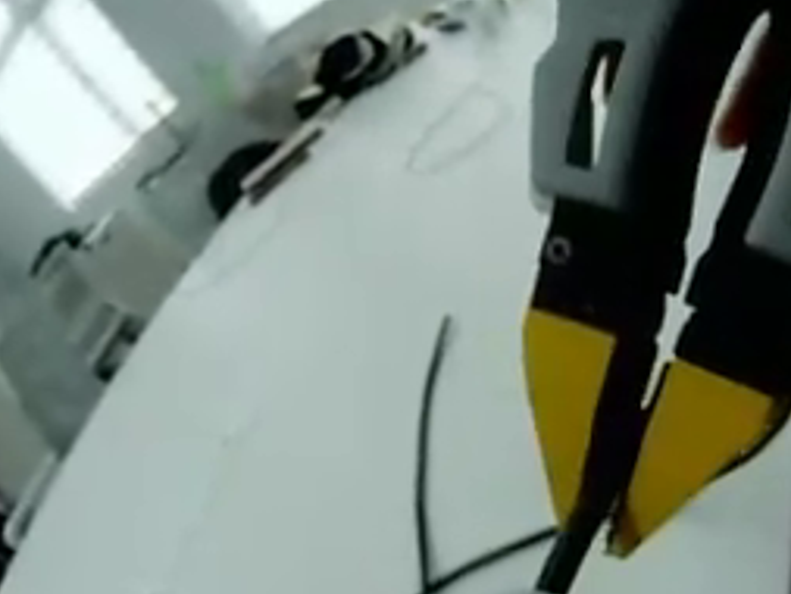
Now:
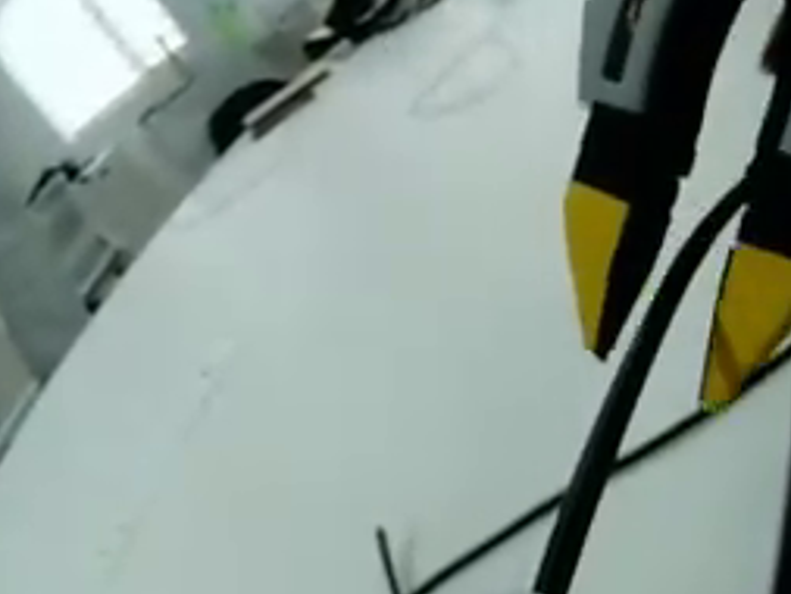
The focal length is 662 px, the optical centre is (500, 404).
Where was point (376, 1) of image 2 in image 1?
[363, 57]
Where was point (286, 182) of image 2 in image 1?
[288, 245]
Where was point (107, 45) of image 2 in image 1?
[100, 112]
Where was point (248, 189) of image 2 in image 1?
[252, 252]
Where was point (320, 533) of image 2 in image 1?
[349, 592]
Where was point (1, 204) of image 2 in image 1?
[6, 276]
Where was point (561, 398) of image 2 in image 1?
hidden
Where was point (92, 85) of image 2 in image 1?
[88, 153]
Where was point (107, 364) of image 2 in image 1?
[126, 434]
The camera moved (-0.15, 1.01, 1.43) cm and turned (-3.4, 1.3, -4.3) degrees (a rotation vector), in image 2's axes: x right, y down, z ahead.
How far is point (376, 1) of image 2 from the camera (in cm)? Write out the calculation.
In image 1: (363, 57)
Lens distortion: too large to triangulate
Depth ≈ 128.6 cm
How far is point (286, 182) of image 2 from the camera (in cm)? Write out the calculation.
In image 1: (288, 245)
Lens distortion: too large to triangulate
Depth ≈ 95.7 cm
